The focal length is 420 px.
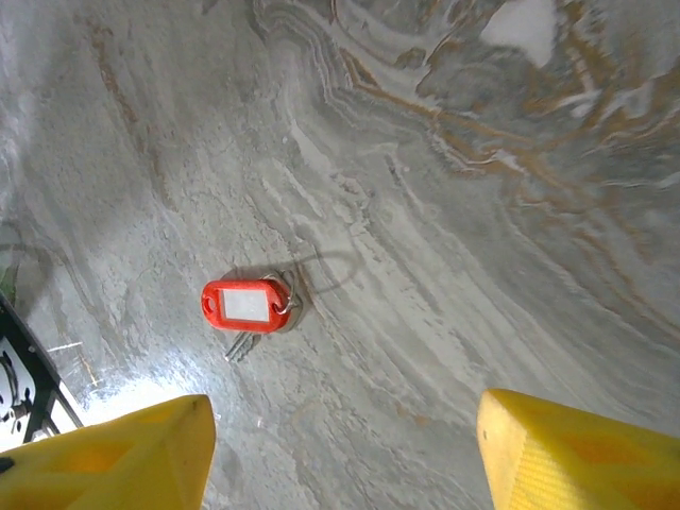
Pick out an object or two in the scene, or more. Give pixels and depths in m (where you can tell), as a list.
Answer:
- keyring (247,305)
- table (478,211): 0.127 m

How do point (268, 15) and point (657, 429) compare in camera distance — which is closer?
point (657, 429)

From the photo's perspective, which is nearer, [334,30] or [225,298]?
[334,30]

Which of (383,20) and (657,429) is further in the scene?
(383,20)

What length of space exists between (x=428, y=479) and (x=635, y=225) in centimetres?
10.5

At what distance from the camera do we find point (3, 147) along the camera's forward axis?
11.59 inches

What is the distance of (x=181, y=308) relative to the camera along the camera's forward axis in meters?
0.206

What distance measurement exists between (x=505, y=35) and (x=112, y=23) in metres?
0.202

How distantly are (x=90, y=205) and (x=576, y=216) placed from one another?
9.77 inches

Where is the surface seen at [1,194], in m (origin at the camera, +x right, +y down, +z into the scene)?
(-0.251, -0.045, 0.303)

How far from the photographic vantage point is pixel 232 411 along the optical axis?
19.4 cm

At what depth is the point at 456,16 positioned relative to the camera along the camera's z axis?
125mm

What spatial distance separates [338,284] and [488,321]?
0.181ft

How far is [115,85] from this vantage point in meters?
0.218

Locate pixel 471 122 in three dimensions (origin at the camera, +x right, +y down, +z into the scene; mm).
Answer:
(39, -40, 126)

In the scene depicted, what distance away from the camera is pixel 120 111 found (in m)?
0.217

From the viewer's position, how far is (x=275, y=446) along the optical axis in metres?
0.181

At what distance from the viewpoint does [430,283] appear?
0.450 ft
